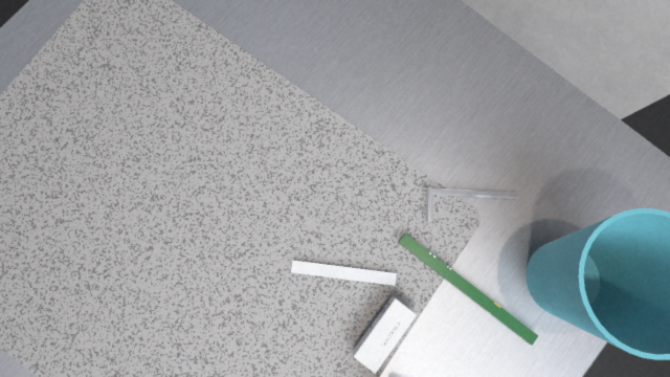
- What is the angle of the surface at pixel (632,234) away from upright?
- About 7°
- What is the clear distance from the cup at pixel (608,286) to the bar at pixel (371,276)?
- About 10 cm
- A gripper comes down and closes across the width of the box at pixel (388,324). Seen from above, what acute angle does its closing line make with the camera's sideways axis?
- About 34°
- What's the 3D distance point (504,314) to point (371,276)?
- About 11 cm
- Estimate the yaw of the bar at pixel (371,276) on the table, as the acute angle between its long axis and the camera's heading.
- About 86°
